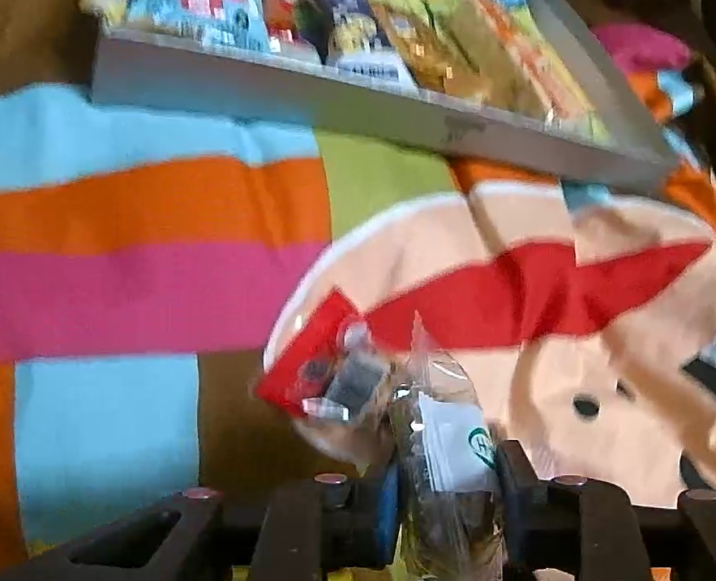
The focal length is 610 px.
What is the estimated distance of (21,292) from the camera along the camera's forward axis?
167 mm

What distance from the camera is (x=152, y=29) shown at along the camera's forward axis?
7.89 inches

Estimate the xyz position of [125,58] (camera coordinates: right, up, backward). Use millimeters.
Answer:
(-89, 85, -203)

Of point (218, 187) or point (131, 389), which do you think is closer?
point (131, 389)

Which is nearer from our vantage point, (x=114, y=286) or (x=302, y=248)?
(x=114, y=286)

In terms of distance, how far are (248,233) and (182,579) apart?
0.537 feet

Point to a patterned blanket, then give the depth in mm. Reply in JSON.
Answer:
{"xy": [64, 271], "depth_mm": 180}

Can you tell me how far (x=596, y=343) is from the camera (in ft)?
1.042

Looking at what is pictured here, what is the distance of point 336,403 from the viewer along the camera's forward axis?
0.689 feet

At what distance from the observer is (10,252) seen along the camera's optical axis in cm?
17.4

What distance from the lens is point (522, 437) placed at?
259mm

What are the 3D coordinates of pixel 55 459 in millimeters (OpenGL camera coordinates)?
(-88, -46, -154)

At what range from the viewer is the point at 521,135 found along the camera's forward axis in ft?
0.963

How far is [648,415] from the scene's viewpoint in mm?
276

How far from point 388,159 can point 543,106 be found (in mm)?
104

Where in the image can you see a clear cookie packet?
(445, 465)

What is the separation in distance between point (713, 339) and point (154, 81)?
0.309 meters

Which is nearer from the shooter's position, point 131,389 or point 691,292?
point 131,389

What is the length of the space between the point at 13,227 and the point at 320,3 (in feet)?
0.651

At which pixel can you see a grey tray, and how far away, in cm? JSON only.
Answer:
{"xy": [364, 108], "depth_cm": 25.7}
